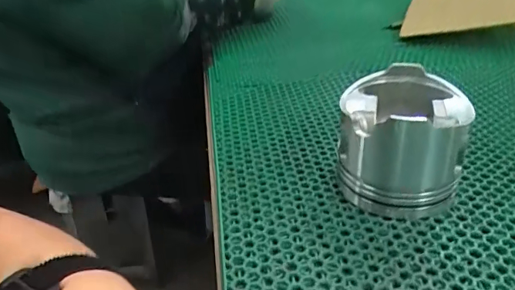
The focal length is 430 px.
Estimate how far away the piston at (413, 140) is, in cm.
41.7
